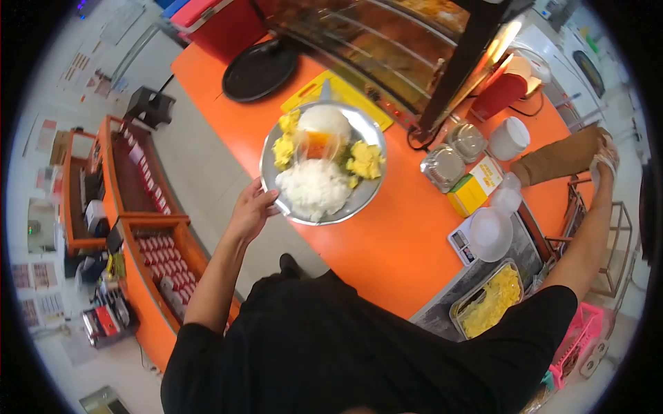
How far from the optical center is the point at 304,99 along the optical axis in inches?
27.78

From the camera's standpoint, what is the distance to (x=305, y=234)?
36.25 inches

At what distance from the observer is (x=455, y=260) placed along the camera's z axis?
0.61m

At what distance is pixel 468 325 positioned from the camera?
55.4 centimetres

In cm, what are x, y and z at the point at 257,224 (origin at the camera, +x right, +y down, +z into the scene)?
(-13.6, 2.2, 37.3)

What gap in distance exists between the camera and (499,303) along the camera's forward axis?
0.52 metres

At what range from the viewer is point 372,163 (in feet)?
1.10

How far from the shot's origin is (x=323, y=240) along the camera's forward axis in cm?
86.1

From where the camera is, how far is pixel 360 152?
0.34 metres

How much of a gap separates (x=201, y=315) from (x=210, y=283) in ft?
0.23

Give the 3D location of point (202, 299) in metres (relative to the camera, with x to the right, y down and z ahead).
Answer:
(-0.240, 0.162, 0.315)

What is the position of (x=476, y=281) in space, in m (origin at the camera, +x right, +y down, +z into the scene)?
(0.492, 0.233, 0.571)

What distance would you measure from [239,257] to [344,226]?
0.49 metres

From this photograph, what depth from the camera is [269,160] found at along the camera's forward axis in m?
0.39
